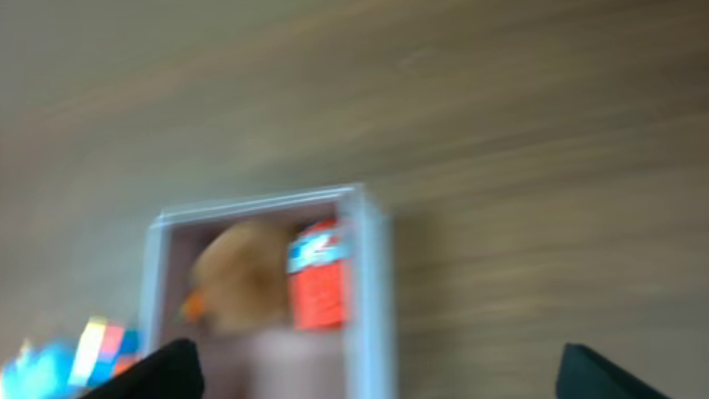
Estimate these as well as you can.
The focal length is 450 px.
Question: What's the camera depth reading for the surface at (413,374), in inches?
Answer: ~15.6 inches

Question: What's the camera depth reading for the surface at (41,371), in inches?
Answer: ~18.7 inches

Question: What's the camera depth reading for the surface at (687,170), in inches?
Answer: ~14.5 inches

